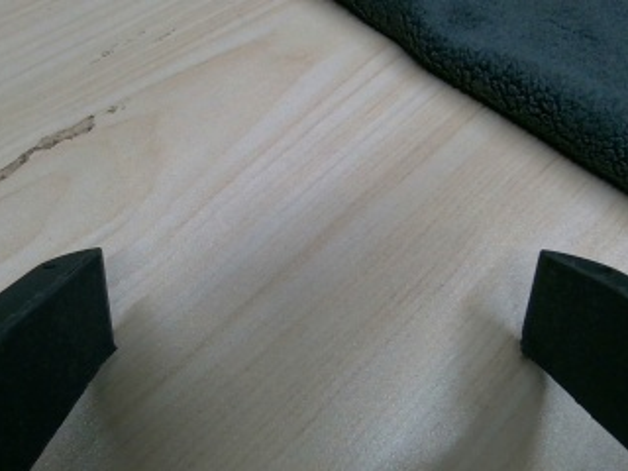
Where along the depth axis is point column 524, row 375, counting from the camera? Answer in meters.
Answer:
~0.098 meters
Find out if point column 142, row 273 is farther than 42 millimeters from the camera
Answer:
yes
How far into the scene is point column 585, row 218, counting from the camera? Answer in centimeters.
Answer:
~11.8 centimeters
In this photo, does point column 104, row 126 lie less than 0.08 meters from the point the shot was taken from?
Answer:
no
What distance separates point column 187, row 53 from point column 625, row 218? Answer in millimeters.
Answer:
~137 millimeters
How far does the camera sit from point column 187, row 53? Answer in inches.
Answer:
~5.4 inches
